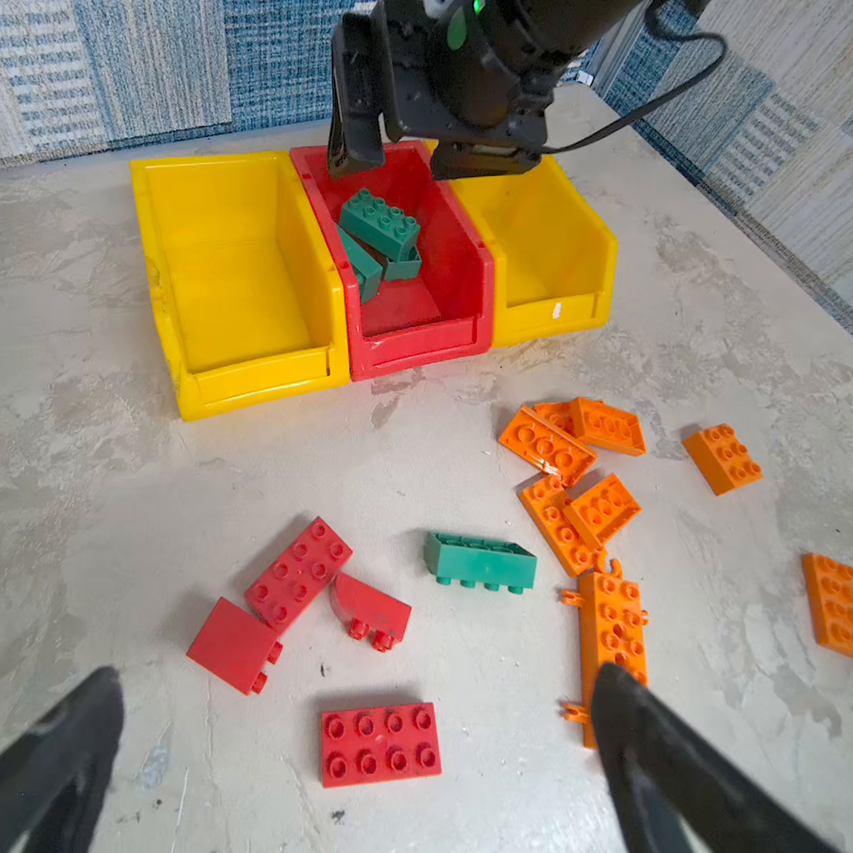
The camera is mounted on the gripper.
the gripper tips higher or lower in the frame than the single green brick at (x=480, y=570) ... lower
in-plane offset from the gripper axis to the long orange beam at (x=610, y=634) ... 16.2 cm right, then 16.2 cm down
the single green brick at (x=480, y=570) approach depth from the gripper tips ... 16.5 cm
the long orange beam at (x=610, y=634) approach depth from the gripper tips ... 14.5 cm
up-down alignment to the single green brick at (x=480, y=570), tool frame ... 13.1 cm down
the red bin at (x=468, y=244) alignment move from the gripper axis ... 9.3 cm right, then 3.0 cm up
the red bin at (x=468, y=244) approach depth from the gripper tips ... 32.2 cm
